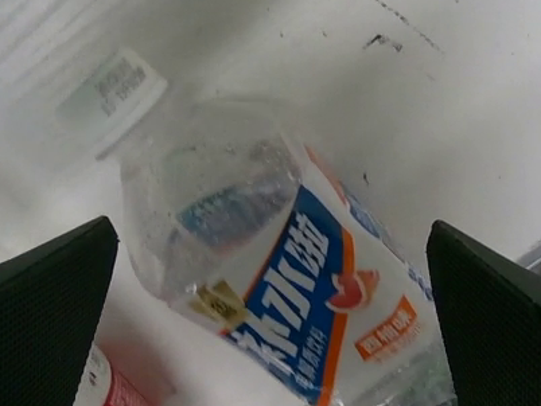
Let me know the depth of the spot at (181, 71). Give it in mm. I'd say 184 millimetres.
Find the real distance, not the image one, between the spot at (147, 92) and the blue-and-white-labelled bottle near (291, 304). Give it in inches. Roughly 3.5 inches.
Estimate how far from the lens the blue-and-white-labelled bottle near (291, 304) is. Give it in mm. Approximately 164 millimetres.
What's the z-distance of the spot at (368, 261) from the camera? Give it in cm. Approximately 16.9 centimetres.
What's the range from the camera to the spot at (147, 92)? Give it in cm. 18.6 centimetres, roughly.
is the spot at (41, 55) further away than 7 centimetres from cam yes
